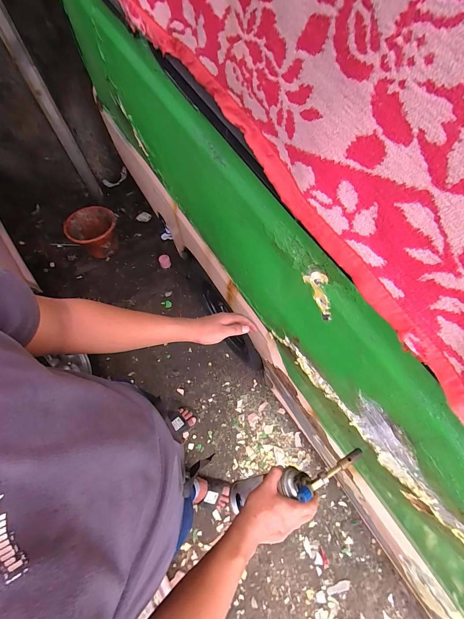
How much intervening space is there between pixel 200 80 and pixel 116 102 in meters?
0.489

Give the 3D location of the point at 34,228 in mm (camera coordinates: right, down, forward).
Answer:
(-1154, -473, 1576)

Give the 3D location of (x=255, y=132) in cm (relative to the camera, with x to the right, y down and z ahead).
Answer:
(3.0, -22.5, 34.3)

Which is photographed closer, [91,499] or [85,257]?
[91,499]

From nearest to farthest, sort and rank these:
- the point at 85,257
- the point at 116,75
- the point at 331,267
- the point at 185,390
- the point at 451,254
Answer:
the point at 451,254 → the point at 331,267 → the point at 116,75 → the point at 185,390 → the point at 85,257

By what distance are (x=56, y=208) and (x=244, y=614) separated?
2.120 metres

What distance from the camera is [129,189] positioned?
5.345 ft

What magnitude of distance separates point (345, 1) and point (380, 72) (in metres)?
0.062

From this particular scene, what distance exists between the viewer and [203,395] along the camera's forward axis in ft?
4.226

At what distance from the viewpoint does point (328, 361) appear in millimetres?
501

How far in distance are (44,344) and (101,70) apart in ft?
2.596

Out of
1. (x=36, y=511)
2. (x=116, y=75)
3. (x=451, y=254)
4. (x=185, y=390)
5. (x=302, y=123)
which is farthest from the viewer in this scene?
(x=185, y=390)

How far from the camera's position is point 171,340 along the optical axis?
0.506m

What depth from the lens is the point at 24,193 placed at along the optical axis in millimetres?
1494

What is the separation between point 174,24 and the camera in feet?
1.168

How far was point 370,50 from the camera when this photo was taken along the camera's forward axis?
20.6cm

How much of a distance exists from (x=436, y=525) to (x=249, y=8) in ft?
2.435

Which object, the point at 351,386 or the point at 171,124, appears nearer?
the point at 351,386

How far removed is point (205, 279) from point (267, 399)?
690mm

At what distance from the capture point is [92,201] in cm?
165.5

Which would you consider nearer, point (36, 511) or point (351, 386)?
point (36, 511)

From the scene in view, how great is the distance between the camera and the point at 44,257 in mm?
1512

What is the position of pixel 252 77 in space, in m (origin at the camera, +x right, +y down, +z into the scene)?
(0.023, -0.266, 0.309)
